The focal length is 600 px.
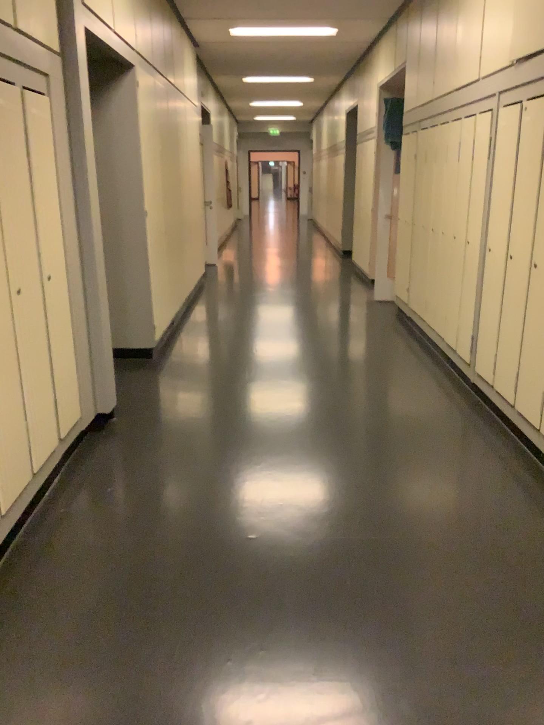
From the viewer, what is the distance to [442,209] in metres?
4.64

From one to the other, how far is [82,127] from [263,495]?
200 centimetres

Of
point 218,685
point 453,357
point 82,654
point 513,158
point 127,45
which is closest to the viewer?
point 218,685

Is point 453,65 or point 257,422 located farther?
point 453,65

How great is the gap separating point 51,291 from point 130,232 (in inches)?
72.1

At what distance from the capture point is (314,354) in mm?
4902

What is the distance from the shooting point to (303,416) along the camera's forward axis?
12.1 ft

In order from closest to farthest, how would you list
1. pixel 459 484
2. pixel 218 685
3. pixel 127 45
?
pixel 218 685, pixel 459 484, pixel 127 45

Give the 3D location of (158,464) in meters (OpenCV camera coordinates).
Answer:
(-0.57, 0.56, 3.08)

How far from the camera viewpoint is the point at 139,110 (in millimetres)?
4328

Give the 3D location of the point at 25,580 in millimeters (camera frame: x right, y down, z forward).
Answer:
(-886, 817, 2184)

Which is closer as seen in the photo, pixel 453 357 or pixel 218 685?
pixel 218 685

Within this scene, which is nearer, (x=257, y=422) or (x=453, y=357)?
(x=257, y=422)

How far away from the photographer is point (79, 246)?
304cm

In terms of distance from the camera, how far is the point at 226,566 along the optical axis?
89.6 inches

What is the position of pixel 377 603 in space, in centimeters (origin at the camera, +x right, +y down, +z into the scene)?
(36, 85, 207)

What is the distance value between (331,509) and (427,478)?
56 centimetres

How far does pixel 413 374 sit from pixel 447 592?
8.03 feet

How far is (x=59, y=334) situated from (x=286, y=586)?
154cm

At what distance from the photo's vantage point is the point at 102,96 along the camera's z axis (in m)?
4.22

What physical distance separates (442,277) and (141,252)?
2304 mm

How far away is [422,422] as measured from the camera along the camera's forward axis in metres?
3.58

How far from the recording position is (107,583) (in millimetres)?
2174
